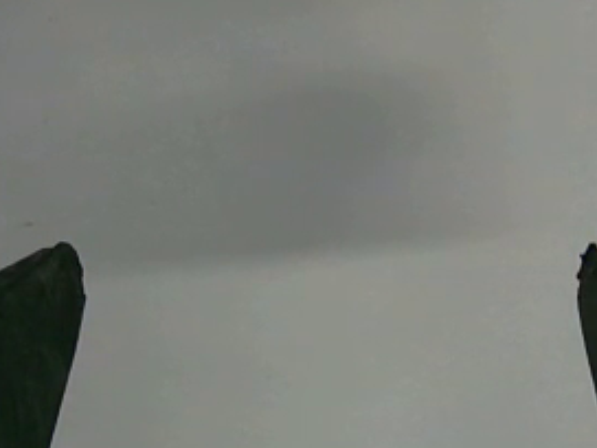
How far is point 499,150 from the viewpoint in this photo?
0.21 m

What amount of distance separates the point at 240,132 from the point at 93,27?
4.4 centimetres

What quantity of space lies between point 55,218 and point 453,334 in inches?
4.58

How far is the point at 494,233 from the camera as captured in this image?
226 millimetres

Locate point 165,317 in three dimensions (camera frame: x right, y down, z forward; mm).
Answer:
(-38, 27, 259)

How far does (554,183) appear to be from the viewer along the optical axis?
0.21 meters

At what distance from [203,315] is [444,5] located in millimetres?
117

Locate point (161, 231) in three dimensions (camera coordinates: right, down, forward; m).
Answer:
(-0.037, 0.002, 0.241)

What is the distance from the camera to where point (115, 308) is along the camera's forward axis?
0.854ft

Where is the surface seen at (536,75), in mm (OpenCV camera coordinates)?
(57, -35, 198)

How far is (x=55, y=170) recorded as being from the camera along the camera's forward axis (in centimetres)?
23.5

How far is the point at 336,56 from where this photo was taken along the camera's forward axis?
20.3cm

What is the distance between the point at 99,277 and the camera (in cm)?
25.4

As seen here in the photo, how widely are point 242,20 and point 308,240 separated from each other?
64 mm

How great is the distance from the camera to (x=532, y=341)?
24.5 centimetres

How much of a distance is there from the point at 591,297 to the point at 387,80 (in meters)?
0.08

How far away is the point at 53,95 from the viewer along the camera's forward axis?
22.2 cm
